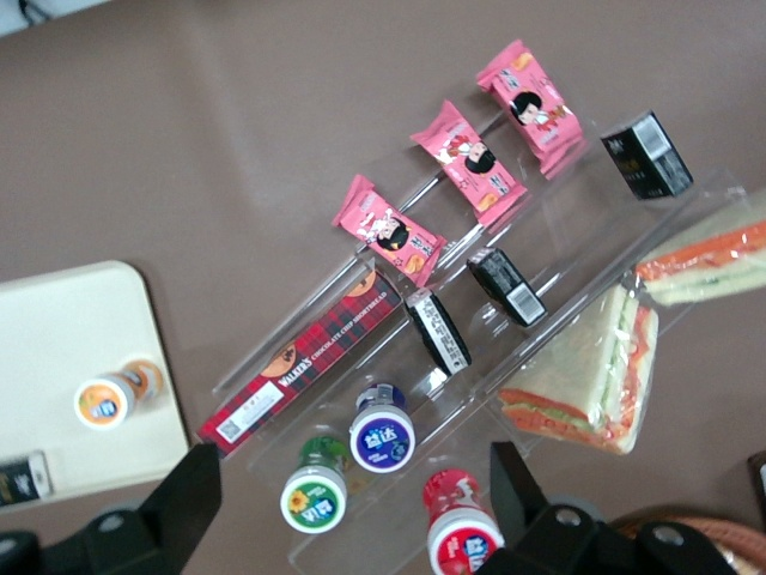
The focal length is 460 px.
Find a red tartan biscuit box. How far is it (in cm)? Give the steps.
Location: (304, 359)
Opposite edges: (284, 347), (315, 380)
Size in pixels = √((315 − 284)² + (380 − 347)²) = 45 px
Actual size ≈ 4.3 cm
Distance from the camera = focal length × actual size / size in pixels = 460 × 4.3 / 45 = 44.0 cm
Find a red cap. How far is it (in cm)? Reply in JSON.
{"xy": [461, 545], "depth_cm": 33.7}
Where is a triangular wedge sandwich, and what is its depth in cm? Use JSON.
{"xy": [585, 373], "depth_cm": 33.3}
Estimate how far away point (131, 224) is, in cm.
53.1
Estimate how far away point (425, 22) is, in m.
0.513
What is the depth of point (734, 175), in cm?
53.8
